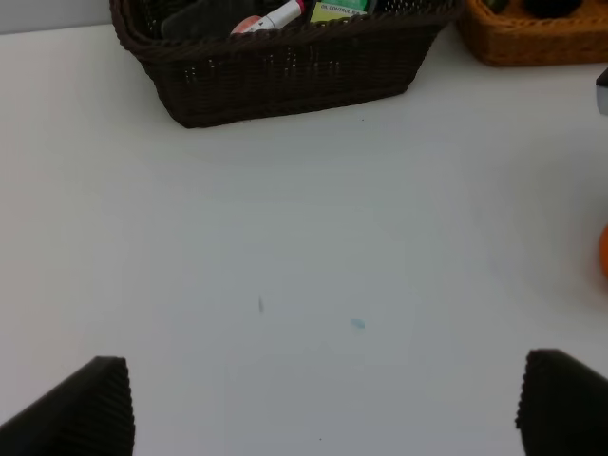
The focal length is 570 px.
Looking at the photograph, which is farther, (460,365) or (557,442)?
(460,365)

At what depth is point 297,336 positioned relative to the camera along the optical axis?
413 mm

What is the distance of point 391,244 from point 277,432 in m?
0.177

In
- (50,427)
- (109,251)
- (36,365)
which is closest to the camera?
(50,427)

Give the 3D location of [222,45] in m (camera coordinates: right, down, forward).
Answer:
(-0.068, -0.146, 0.453)

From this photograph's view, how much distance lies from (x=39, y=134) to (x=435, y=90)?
1.246 feet

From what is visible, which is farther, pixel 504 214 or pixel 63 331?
pixel 504 214

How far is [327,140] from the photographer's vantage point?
0.537 meters

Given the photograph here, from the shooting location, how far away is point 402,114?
22.29 inches

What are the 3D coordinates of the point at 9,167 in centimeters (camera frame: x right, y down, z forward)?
(-25.2, -5.4, 48.9)

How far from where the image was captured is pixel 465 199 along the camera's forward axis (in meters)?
0.503

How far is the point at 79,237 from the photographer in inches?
17.80

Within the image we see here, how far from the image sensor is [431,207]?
0.496 meters

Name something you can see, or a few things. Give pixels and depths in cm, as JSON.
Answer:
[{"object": "tiny dark fleck", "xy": [260, 305], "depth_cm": 42.7}]

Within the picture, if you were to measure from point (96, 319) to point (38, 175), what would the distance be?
0.153 m

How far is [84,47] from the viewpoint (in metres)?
0.590

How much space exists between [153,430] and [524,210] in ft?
1.134

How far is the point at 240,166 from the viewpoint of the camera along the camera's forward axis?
50.9 centimetres
